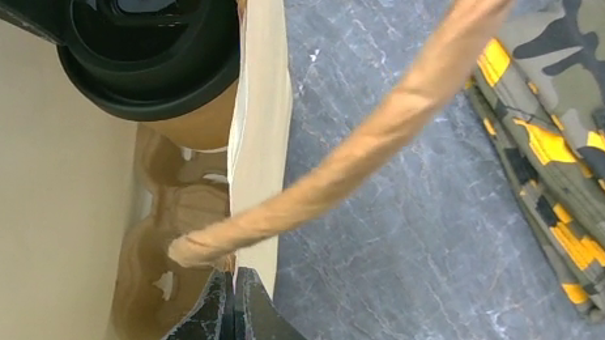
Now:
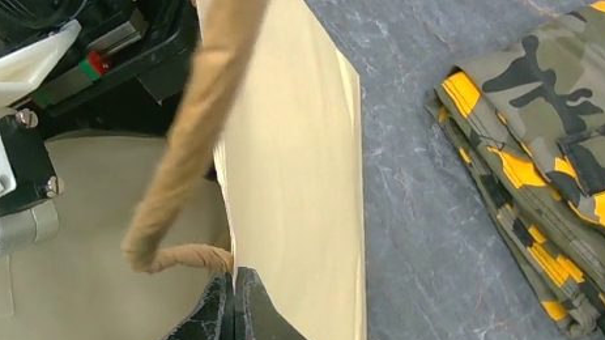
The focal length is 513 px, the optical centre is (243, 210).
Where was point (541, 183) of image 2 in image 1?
[571, 159]
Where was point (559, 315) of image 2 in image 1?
[580, 299]
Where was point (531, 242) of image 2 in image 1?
[555, 222]
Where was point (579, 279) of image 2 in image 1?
[604, 262]
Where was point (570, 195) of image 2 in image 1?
[602, 173]
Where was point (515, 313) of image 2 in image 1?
[532, 295]
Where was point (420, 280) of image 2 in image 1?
[432, 258]
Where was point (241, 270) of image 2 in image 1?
on the gripper
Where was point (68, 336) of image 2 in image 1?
[60, 318]
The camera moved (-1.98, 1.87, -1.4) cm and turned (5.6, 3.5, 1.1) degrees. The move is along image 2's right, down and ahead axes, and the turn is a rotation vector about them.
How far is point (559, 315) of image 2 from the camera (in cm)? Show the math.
Same point in image 1: (580, 299)
Lens distortion: small
Corrected for the turn = (580, 299) rotated by (-5.6, -3.5, -1.1) degrees = (545, 341)
Disparity in y = 341 − 315 = 26 px
Pixels from centre = 341 − 210 = 131 px
Depth = (focal length × move down − pixels from centre × move ahead) ÷ disparity = (513 × 1.87 − 131 × (-1.4)) ÷ 26 = (959.31 − (-183.4)) ÷ 26 = 1142.71 ÷ 26 = 44.0 cm
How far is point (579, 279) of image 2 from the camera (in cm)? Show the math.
Same point in image 1: (604, 262)
Lens distortion: small
Corrected for the turn = (604, 262) rotated by (-5.6, -3.5, -1.1) degrees = (565, 304)
Disparity in y = 304 − 279 = 25 px
Pixels from centre = 304 − 210 = 94 px
Depth = (focal length × move down − pixels from centre × move ahead) ÷ disparity = (513 × 1.87 − 94 × (-1.4)) ÷ 25 = (959.31 − (-131.6)) ÷ 25 = 1090.91 ÷ 25 = 43.6 cm
